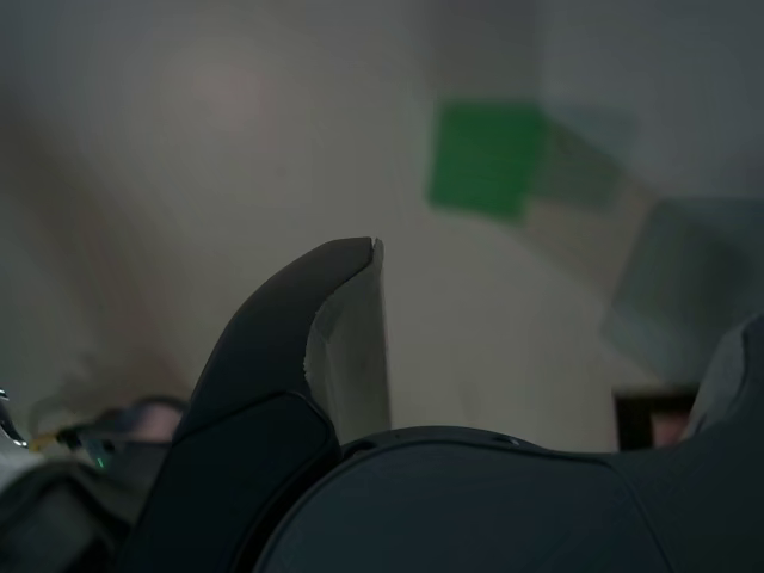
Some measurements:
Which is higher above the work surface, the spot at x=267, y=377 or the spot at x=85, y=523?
the spot at x=267, y=377
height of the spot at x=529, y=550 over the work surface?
19.0 centimeters
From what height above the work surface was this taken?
22.5 centimeters
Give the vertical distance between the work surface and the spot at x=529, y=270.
0.0 centimeters
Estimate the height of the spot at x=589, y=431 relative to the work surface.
0.0 centimeters
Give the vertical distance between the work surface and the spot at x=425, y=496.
18.6 centimeters
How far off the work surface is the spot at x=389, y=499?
18.7 centimeters
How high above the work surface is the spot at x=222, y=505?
19.0 centimeters
